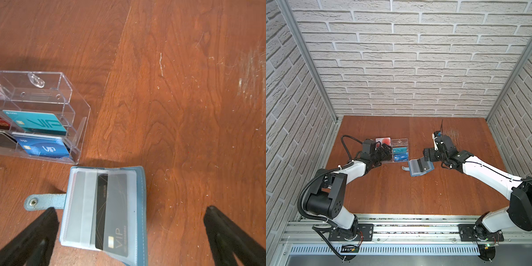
how far away is the black VIP card located at (x=111, y=214) from the camera in this shot
A: 4.9 inches
B: 7.7 inches
B

Okay, the spot at pixel (x=82, y=79) versus the spot at pixel (x=207, y=191): which one's closer to the camera?
A: the spot at pixel (x=207, y=191)
B: the spot at pixel (x=82, y=79)
A

What distance is the spot at pixel (x=124, y=45) from the camera at?
A: 6.2 inches
B: 12.7 inches
C: 8.9 inches
D: 18.2 inches
B

Could you tell me how far apart the black VIP card located at (x=111, y=214) and the spot at pixel (x=82, y=79) really are?
A: 2.3 inches
B: 20.2 inches
C: 4.7 inches
D: 9.7 inches
D

